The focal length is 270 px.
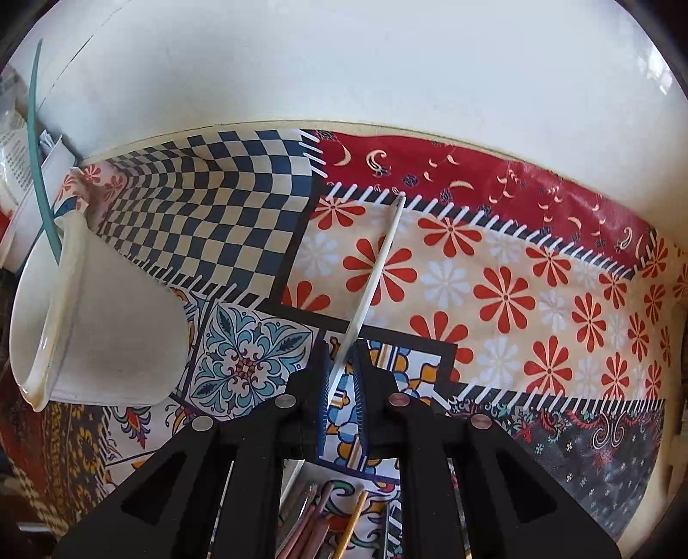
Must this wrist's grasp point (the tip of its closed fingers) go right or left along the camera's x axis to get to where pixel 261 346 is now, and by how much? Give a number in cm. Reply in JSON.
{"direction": "left", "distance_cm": 4.0}

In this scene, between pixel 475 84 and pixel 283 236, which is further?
pixel 283 236

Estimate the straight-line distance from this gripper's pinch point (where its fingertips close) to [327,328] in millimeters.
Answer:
15

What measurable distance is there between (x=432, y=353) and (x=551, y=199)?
0.112 metres

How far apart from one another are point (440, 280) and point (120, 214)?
291 mm

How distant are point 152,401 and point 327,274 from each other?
0.129 meters

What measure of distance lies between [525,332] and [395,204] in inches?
4.21

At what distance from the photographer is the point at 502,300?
0.124 m

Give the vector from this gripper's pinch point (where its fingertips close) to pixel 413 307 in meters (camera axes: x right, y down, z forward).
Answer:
(0.038, -0.024, 0.001)

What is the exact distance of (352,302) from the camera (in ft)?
0.443

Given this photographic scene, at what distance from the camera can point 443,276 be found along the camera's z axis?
134mm

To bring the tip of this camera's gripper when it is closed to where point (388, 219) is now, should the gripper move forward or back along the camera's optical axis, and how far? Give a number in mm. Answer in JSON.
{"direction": "forward", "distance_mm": 21}

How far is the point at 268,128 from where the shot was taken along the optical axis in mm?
134

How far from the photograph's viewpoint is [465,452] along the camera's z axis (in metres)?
0.058

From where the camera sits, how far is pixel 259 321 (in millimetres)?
137

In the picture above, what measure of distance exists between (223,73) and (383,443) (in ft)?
0.627

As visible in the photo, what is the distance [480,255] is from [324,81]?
12.8cm

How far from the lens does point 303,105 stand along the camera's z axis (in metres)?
0.126

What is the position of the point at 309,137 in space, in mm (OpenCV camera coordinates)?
(-15, -83, 134)

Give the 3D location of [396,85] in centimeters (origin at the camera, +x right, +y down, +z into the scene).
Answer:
(2.9, -9.6, 10.0)

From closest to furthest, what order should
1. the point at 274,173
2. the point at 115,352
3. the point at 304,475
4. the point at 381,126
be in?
the point at 115,352, the point at 304,475, the point at 381,126, the point at 274,173

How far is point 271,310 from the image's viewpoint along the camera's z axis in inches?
5.45

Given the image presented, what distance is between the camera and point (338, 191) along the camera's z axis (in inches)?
6.29

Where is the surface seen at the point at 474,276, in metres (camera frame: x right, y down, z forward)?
(0.075, -0.004, 0.131)

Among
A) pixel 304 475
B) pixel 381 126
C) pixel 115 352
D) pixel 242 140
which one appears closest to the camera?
pixel 115 352

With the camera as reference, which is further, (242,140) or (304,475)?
(242,140)
